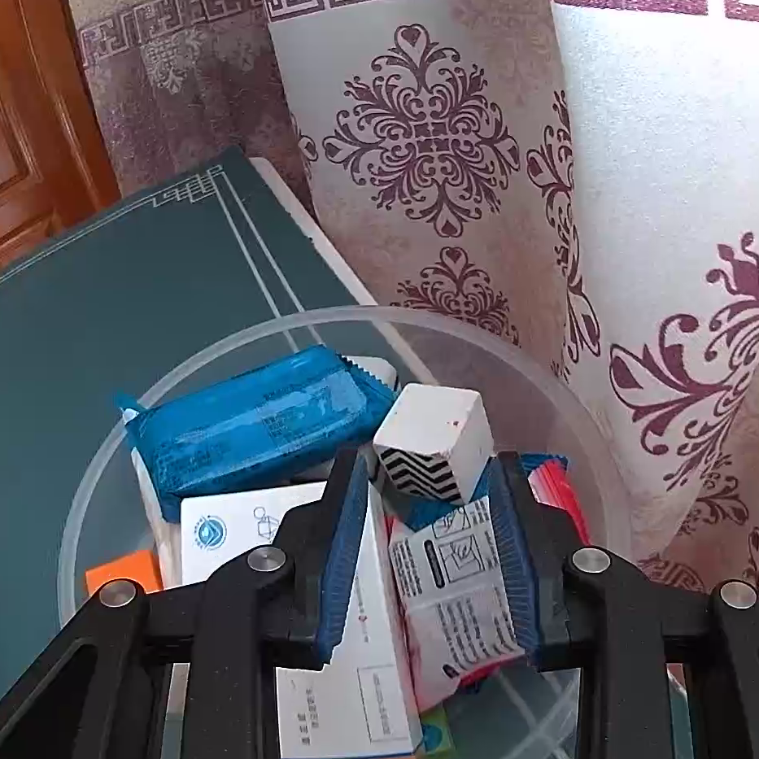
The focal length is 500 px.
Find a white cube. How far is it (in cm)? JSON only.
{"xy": [436, 434], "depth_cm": 16.0}
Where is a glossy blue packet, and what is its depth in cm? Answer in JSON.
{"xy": [253, 425], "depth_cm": 16.6}
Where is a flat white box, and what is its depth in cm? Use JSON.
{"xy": [342, 702], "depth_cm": 10.4}
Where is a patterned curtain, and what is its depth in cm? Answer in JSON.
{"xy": [749, 189], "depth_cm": 8.7}
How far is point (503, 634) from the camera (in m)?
0.114
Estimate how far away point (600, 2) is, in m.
0.077
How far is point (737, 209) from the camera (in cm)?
9.0
